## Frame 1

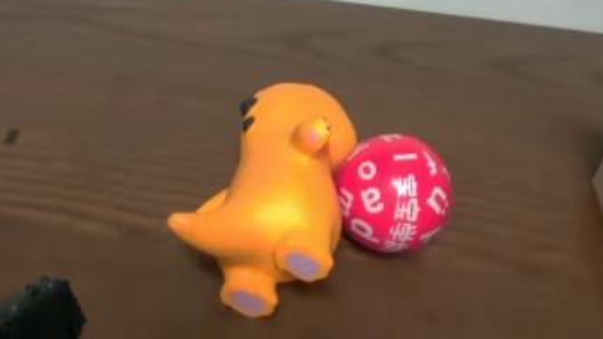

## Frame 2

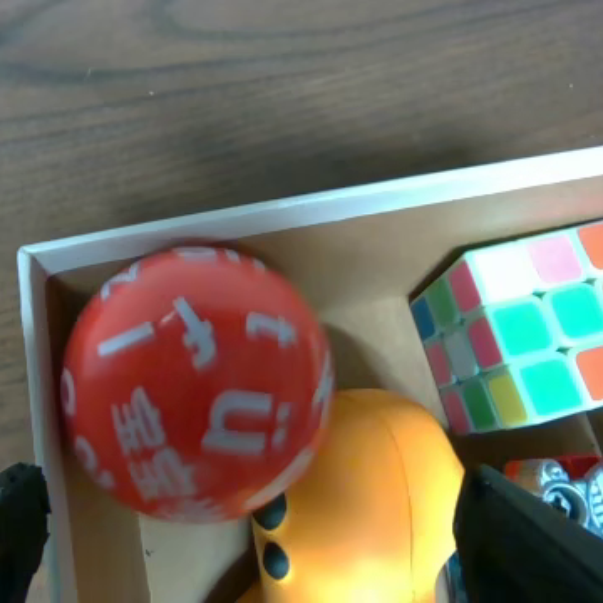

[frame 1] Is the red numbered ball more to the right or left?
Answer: Right
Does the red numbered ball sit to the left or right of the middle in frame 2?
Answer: Left
